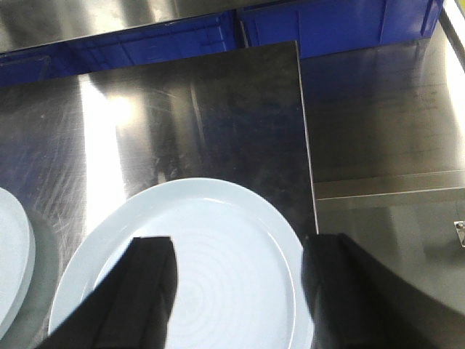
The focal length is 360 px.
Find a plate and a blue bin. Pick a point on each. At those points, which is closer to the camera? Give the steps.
Plate: at (241, 299), depth: about 25.3 cm
Blue bin: at (325, 27), depth: about 89.3 cm
Compare the depths: 25.3 < 89.3
Answer: plate
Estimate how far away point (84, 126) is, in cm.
38.8
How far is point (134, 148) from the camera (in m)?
0.358
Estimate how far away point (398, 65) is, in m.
0.895
